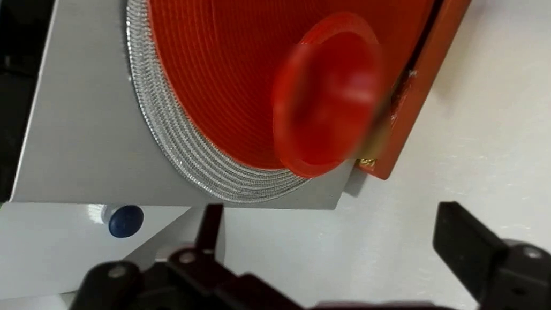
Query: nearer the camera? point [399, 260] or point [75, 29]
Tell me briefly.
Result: Point [75, 29] is in front.
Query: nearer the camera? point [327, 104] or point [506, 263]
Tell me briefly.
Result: Point [506, 263] is in front.
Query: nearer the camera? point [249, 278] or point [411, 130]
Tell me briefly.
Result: Point [249, 278] is in front.
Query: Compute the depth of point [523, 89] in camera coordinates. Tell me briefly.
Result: Maybe 52cm.
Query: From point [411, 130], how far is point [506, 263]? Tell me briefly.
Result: The distance is about 49cm.
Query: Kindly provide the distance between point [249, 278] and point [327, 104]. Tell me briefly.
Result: Best guess: 36cm.
